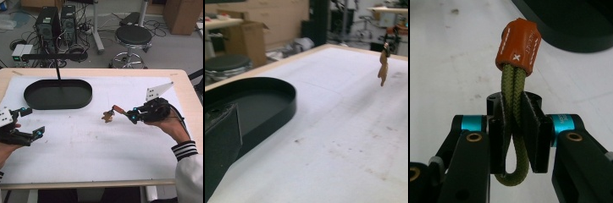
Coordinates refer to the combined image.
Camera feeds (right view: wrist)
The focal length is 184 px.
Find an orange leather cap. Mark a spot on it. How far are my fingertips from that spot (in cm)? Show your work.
Where the fingertips would meet: at (508, 115), depth ≈ 11.2 cm
Orange leather cap: at (518, 47), depth ≈ 9.6 cm
Ahead = object depth − fingertip depth = 9.6 − 11.2 = -1.6 cm
Right of the fingertips ≈ 0.4 cm
Down from the fingertips ≈ -3.7 cm
Straight-line distance = √(ahead² + right² + down²) = √((-1.6)² + 0.4² + (-3.7)²) = 4.1 cm
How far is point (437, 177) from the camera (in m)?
0.062
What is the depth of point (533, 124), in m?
0.078
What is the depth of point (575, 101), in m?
0.241
